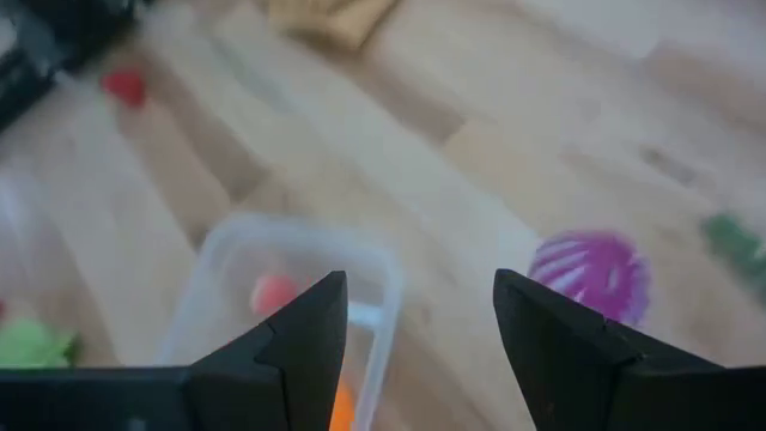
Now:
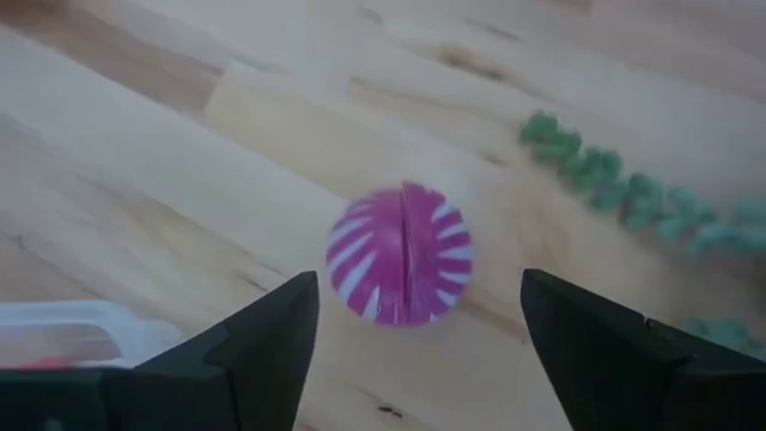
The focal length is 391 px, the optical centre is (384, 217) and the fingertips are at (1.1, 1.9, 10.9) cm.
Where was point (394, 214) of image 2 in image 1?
[607, 244]
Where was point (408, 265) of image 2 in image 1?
[610, 282]
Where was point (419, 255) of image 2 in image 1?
[620, 278]
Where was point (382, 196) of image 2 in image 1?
[591, 234]
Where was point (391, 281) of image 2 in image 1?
[595, 289]
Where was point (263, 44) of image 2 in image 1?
[502, 111]
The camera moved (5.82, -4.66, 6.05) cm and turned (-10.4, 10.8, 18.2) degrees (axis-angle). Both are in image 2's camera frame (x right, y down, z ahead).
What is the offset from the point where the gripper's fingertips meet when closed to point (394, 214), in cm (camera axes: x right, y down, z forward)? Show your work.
In image 1: (607, 244)
Lens distortion: small
With the camera's turn undone = (607, 244) rotated by (10.4, -10.8, -18.2) degrees = (509, 119)
Parallax in x = 509 - 394 = 115 px
Pixels from centre = 509 - 384 = 125 px
Depth = (focal length × move right - pixels from centre × move ahead) / parallax = (391 × 5.82 - 125 × 6.05) / 115 = (2275.62 - 756.25) / 115 = 1519.37 / 115 = 13.2 cm
Right of the camera = (x - centre x) × depth / focal length = (394 - 384) × 13.2 / 391 = 0.3 cm
Down from the camera = (y - centre y) × depth / focal length = (214 - 217) × 13.2 / 391 = -0.1 cm
Offset = (right, down, depth) - fingertips = (0.3, -0.1, 13.2) - (1.1, 1.9, 10.9) = (-0.8, -2.0, 2.3) cm
Between the fingers? no
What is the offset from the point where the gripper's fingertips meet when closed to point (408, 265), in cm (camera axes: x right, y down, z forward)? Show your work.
In image 1: (610, 282)
Lens distortion: small
With the camera's turn undone = (610, 282) rotated by (10.4, -10.8, -18.2) degrees = (519, 152)
Parallax in y = 152 - 265 = -113 px
Pixels from centre = 152 - 217 = -65 px
Depth = (focal length × move down - pixels from centre × move ahead) / parallax = (391 × (-4.66) - (-65) × 6.05) / (-113) = (-1822.06 - (-393.25)) / (-113) = -1428.81 / (-113) = 12.6 cm
Right of the camera = (x - centre x) × depth / focal length = (408 - 384) × 12.6 / 391 = 0.8 cm
Down from the camera = (y - centre y) × depth / focal length = (265 - 217) × 12.6 / 391 = 1.5 cm
Offset = (right, down, depth) - fingertips = (0.8, 1.5, 12.6) - (1.1, 1.9, 10.9) = (-0.3, -0.4, 1.7) cm
Between the fingers? no
